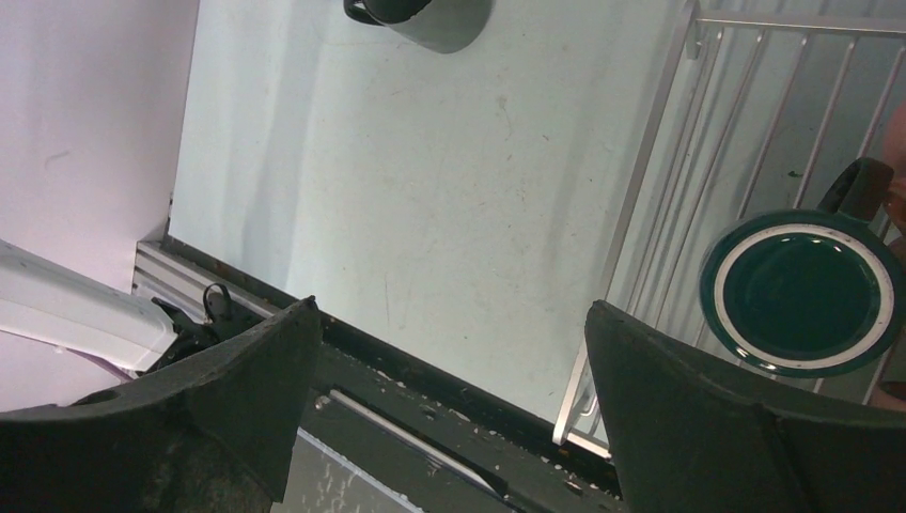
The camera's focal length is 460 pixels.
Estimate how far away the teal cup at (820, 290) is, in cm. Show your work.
Physical size ≈ 7.8 cm
Opposite edges: (777, 211), (861, 365)
Size in the image = √((861 - 777)² + (365 - 211)²) = 175 px
Depth = focal length · physical size / size in the image = 460 · 7.8 / 175 = 20.5 cm
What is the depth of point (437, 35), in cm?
40.3
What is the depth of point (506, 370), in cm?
43.2
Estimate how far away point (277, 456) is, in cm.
11.2
